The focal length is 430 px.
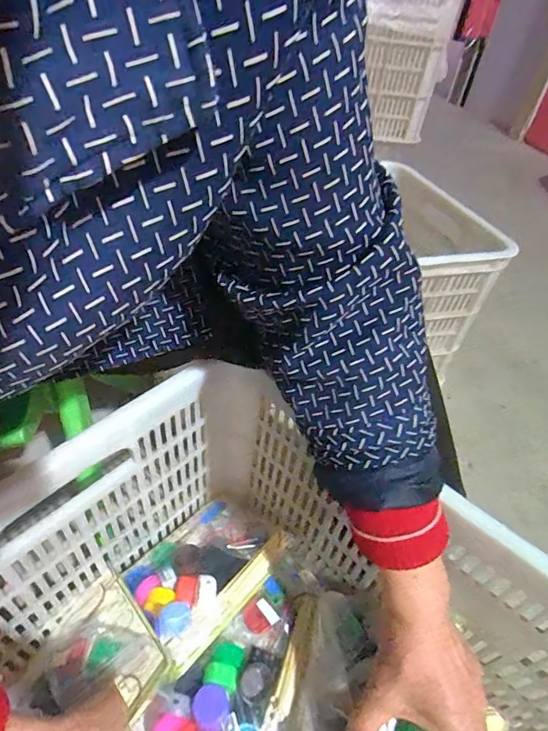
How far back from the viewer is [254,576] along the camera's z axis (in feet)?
1.551

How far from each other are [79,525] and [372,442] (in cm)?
28.4

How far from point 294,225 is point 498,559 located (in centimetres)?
29.6

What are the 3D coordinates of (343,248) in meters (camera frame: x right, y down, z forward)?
(0.039, -0.066, 0.240)

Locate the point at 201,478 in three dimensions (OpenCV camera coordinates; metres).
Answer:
(-0.091, 0.142, 0.538)

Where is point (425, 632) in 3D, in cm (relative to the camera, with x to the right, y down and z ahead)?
(10.9, 19.2, 30.6)

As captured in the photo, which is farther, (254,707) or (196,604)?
(196,604)

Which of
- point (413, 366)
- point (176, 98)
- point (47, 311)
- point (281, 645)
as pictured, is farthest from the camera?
point (281, 645)

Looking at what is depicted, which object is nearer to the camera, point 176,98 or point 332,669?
point 176,98

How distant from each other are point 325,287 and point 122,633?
395 mm

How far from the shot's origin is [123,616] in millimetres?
437

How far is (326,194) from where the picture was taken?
8.63 inches

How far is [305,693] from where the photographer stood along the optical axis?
38.7cm

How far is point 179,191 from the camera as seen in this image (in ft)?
0.547

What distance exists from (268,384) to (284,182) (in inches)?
9.72

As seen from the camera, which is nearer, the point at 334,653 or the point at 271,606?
the point at 334,653

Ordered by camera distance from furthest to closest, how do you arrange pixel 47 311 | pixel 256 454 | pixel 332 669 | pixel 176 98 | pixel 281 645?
pixel 256 454 → pixel 281 645 → pixel 332 669 → pixel 47 311 → pixel 176 98

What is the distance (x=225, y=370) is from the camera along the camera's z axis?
420 millimetres

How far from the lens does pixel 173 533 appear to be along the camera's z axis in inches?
21.07

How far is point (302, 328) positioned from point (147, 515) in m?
0.329

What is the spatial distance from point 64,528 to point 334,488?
24.7 cm

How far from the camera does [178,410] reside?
0.423 meters

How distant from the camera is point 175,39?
0.427 feet
